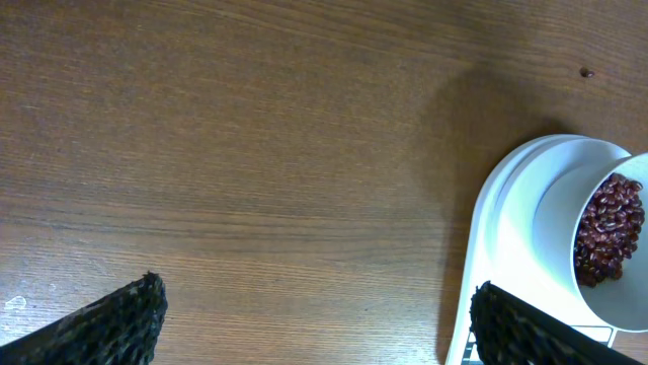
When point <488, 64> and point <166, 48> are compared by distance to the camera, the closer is point <166, 48>.
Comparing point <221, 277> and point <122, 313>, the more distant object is point <221, 277>.
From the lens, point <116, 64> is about 229 millimetres away.
